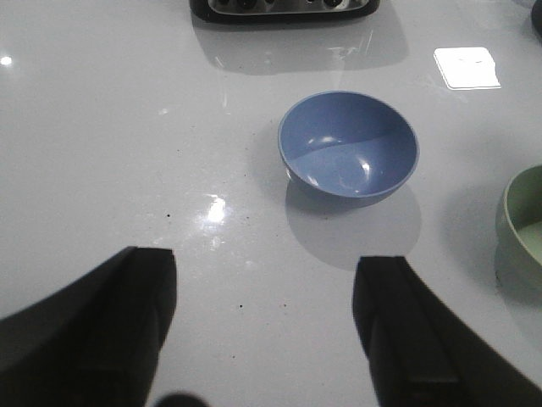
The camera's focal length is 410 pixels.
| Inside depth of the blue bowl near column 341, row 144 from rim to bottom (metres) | 0.055 |
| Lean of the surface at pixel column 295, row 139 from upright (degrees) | 27 |
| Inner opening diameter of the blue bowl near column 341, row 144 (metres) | 0.129 |
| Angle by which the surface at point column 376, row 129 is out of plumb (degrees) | 24 |
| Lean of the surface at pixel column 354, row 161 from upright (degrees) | 83 |
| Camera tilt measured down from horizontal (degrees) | 57 |
